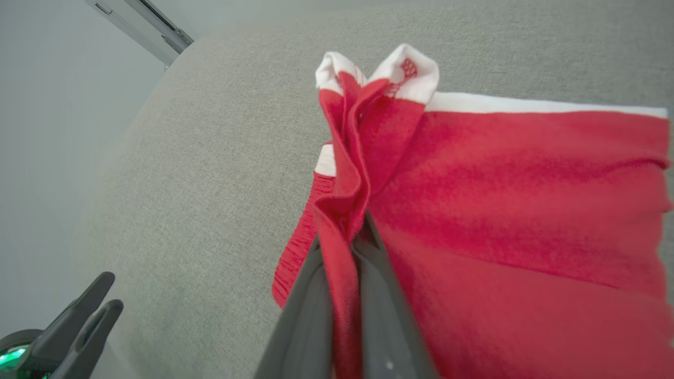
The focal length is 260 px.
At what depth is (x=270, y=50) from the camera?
0.332 metres

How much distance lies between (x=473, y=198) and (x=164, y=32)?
3.982 ft

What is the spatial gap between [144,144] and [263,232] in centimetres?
28.3

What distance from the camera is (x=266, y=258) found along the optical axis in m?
0.203

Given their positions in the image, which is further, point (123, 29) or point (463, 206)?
point (123, 29)

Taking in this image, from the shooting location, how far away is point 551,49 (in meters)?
0.184

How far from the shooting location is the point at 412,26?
0.253m

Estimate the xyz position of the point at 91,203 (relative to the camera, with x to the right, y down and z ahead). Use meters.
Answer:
(-0.368, 0.022, 0.376)

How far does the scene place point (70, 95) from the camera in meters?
0.637

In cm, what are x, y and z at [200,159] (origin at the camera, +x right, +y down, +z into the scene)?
(-15.2, -3.3, 28.9)

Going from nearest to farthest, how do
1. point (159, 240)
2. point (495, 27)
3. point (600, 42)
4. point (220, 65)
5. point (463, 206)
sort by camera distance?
1. point (463, 206)
2. point (600, 42)
3. point (495, 27)
4. point (159, 240)
5. point (220, 65)

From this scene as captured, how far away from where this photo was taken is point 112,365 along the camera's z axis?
0.820 ft

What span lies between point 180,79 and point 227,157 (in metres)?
0.241

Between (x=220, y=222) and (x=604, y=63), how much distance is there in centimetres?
31.9

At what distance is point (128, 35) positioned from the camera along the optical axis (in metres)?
0.714

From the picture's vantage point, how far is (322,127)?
234mm

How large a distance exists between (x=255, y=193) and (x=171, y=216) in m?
0.113

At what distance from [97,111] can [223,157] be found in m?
0.709

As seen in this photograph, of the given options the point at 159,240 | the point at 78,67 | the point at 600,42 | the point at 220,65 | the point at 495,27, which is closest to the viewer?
the point at 600,42

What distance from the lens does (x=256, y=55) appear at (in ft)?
1.116

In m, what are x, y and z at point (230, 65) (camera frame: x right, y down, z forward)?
(-0.147, -0.172, 0.356)

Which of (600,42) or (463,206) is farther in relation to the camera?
(600,42)

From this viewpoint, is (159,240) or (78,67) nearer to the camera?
(159,240)
